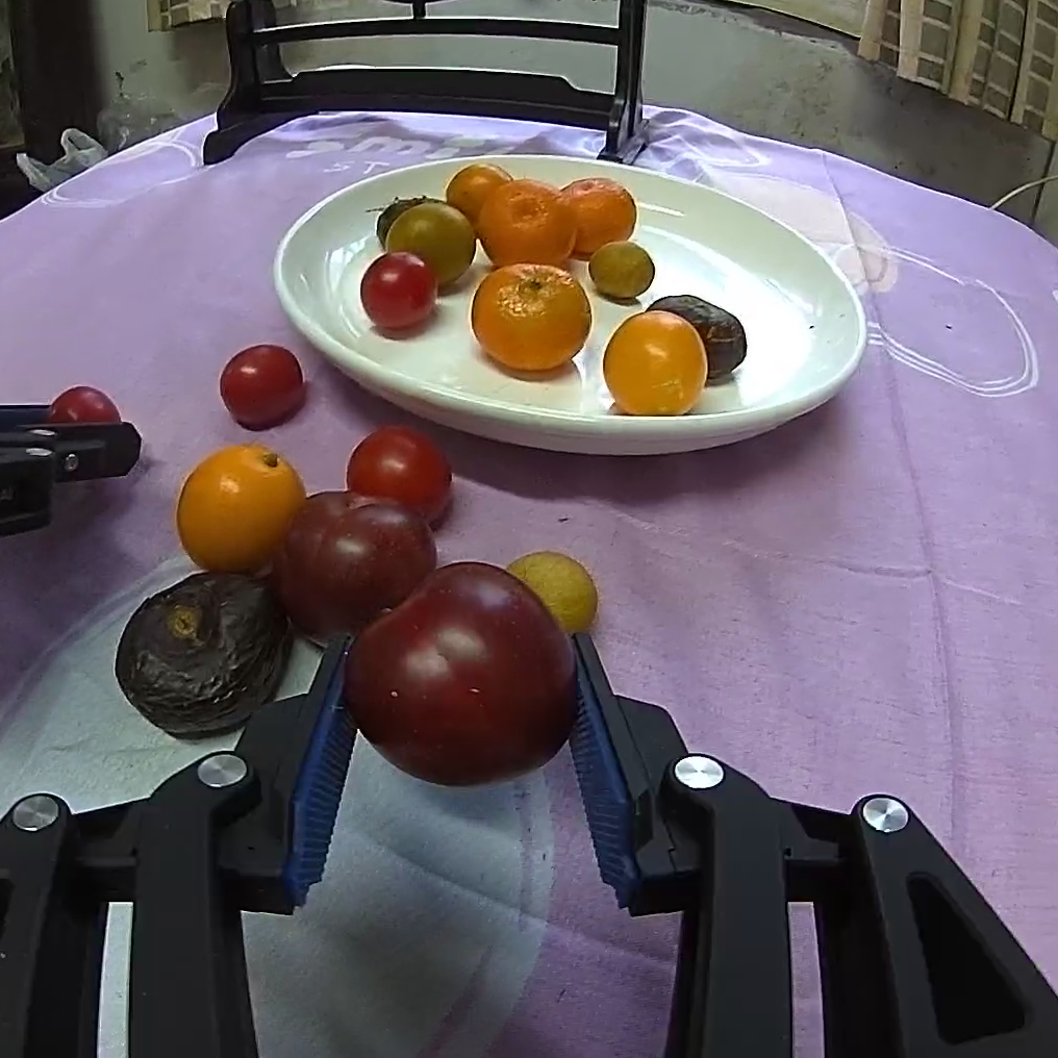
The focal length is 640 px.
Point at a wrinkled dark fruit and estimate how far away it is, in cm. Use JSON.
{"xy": [202, 662], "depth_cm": 13.9}
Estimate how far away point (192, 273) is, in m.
0.32
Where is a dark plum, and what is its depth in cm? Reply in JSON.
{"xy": [461, 672], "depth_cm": 9.6}
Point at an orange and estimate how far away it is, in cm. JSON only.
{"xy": [238, 508], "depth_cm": 15.9}
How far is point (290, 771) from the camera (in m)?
0.08
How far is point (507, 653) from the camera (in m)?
0.10
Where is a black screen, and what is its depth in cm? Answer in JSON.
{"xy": [433, 92], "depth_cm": 45.2}
